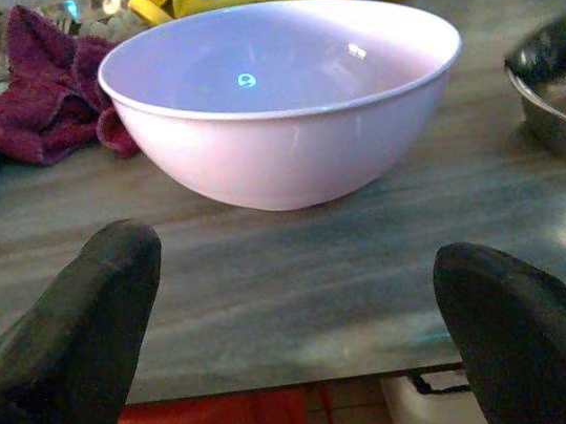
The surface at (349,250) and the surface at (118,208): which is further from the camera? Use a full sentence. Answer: Between the surface at (349,250) and the surface at (118,208), the more distant from the lens is the surface at (118,208).
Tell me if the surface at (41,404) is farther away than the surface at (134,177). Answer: no
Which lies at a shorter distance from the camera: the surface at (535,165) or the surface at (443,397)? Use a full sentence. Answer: Between the surface at (535,165) and the surface at (443,397), the one closer to the camera is the surface at (535,165).
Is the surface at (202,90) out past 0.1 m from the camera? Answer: yes
